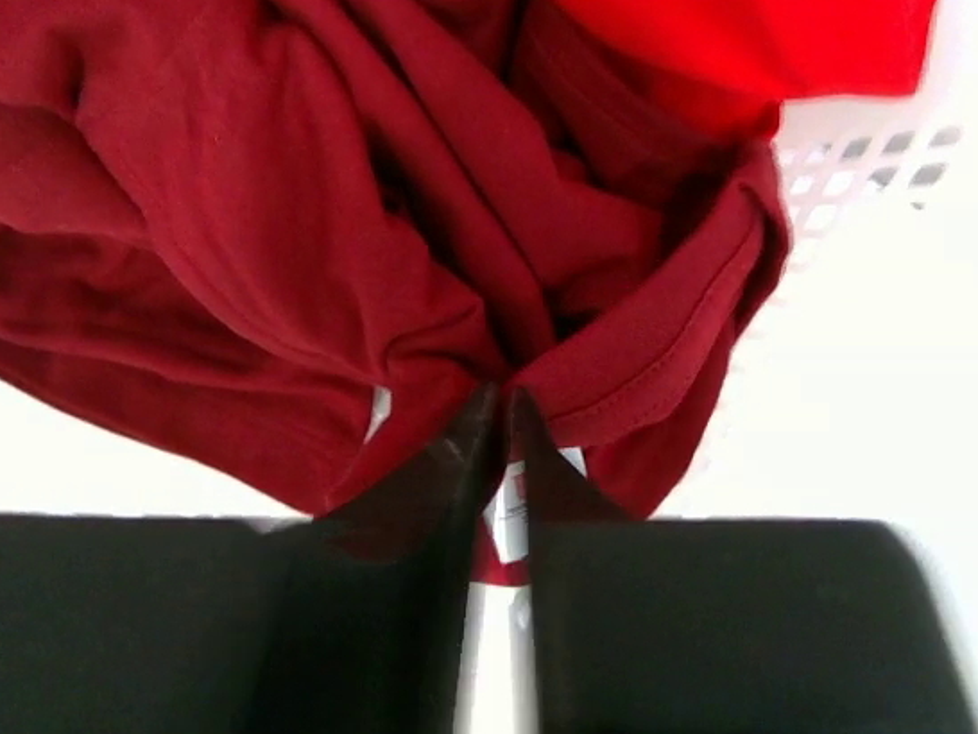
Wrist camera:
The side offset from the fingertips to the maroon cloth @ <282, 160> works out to 4.8 cm to the left.
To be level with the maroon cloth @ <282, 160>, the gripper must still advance 4.0 cm.
